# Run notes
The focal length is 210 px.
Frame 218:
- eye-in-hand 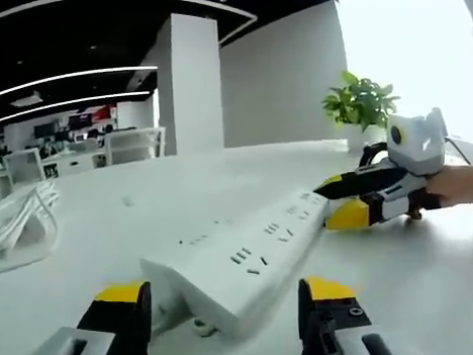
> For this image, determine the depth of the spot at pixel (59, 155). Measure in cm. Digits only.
157.6
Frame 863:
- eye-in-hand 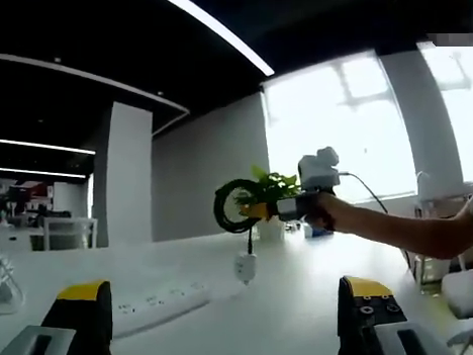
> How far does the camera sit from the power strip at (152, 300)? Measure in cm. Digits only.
25.0
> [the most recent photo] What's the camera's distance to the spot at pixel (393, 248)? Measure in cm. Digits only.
48.4
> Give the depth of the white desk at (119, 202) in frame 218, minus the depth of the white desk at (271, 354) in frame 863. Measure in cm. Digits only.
16.8
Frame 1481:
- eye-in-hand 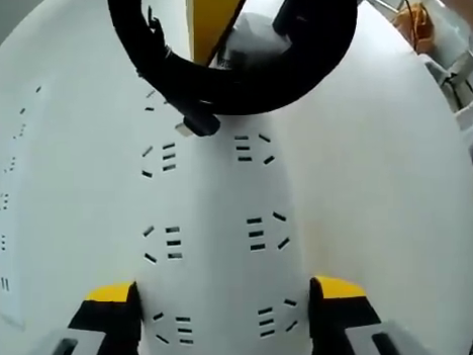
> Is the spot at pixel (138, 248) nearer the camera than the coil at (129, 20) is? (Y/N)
N
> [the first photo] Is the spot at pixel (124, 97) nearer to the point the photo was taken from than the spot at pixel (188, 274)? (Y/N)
N
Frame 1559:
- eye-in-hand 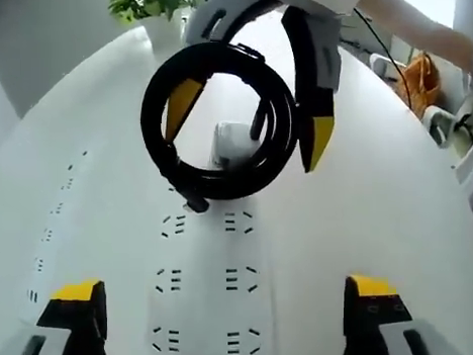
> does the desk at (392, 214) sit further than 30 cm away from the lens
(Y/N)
N
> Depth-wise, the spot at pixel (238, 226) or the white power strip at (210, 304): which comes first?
white power strip at (210, 304)
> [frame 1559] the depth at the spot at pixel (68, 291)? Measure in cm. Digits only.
6.6
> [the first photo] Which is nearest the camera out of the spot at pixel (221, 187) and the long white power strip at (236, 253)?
long white power strip at (236, 253)
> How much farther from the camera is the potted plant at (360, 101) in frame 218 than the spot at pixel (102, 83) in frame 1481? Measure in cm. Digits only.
56.0
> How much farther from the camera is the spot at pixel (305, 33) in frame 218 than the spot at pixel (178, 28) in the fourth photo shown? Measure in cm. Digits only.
150.9
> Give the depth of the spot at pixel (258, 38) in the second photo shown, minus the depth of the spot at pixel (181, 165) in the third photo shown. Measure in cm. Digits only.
205.0
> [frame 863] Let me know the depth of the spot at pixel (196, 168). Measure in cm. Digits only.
319.4
